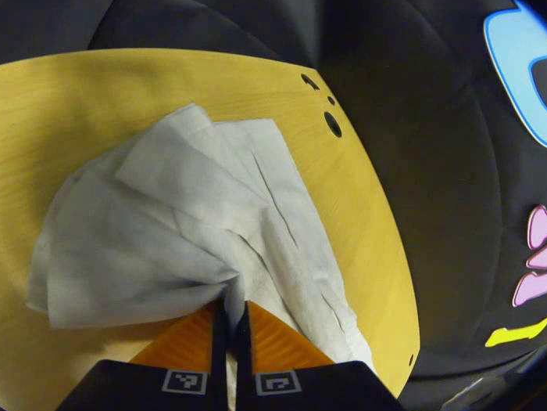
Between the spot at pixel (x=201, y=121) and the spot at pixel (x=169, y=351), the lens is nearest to the spot at pixel (x=169, y=351).
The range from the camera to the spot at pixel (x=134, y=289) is 4 in.
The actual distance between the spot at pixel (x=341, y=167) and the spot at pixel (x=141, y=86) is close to 12 in.
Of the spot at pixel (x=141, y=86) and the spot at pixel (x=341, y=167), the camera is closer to the spot at pixel (x=141, y=86).
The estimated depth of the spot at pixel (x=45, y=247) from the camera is 3 in.
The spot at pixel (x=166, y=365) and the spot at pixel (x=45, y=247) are 3 in apart.
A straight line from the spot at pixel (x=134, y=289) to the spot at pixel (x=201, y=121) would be 5 in long.
